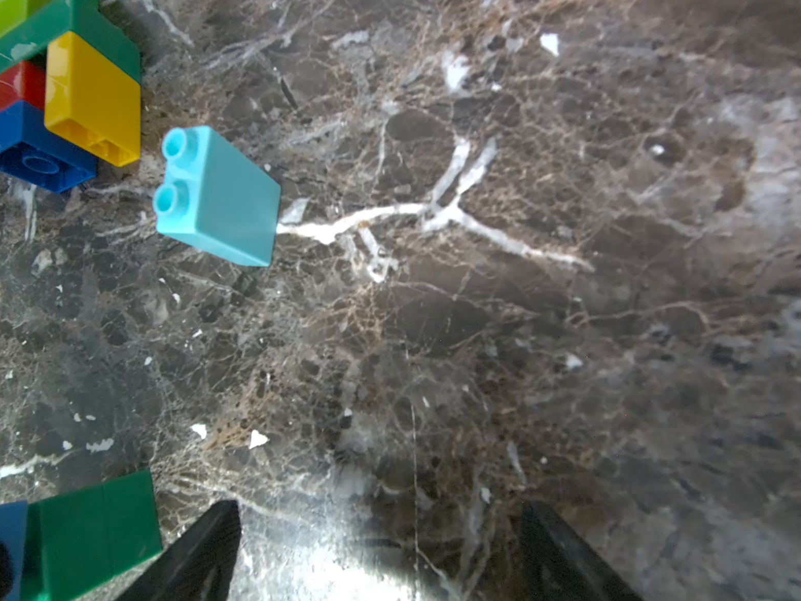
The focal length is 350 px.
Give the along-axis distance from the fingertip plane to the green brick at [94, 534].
1.4 centimetres
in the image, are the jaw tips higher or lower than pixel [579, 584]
Higher
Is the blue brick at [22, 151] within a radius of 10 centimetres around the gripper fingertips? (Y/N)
N
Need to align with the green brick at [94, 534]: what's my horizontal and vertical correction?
Left: 10.0 centimetres, then down: 3.1 centimetres
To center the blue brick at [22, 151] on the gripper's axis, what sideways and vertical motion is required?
Left: 17.1 centimetres, then up: 8.0 centimetres
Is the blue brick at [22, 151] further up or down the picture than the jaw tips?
Up
